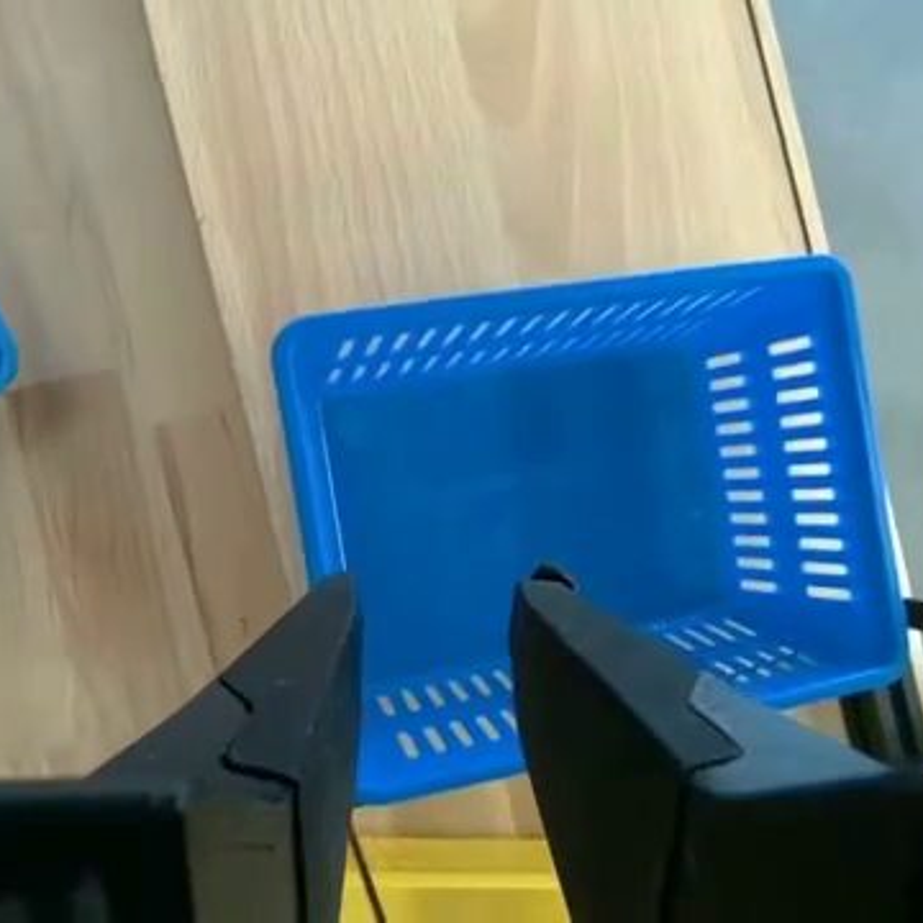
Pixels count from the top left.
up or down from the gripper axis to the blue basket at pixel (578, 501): Down.
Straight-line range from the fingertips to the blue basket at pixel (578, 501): 16.9 centimetres.
